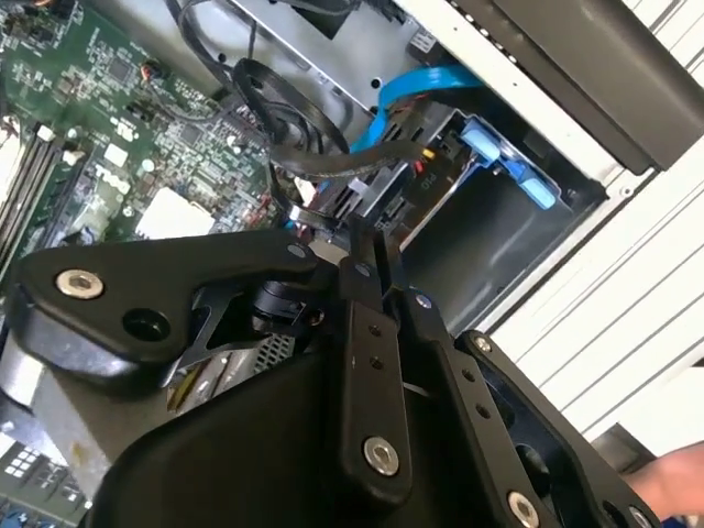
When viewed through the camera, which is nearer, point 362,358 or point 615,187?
point 362,358

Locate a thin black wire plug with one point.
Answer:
(331, 210)

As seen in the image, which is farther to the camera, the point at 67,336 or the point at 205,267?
the point at 205,267

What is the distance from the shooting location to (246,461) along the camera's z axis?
0.206 feet

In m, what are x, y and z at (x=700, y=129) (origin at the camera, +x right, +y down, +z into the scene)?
(0.126, -0.048, 0.156)

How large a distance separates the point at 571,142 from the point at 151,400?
15.7cm

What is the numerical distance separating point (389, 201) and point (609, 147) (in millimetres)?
85

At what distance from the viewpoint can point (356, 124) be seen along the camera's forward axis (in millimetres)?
309

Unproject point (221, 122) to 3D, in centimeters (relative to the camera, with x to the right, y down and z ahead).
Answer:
(-8.9, -9.6, 29.9)

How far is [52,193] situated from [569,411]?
1.582ft

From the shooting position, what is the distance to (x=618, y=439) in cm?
62.8

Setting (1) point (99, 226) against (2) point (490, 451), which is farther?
(1) point (99, 226)

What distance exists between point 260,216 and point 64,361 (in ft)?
0.869

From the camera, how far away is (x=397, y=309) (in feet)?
0.408

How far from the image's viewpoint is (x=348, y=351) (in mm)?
84

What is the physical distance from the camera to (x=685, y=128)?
15.5 cm

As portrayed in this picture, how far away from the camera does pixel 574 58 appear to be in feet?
0.478

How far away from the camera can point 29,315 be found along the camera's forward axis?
6.4cm
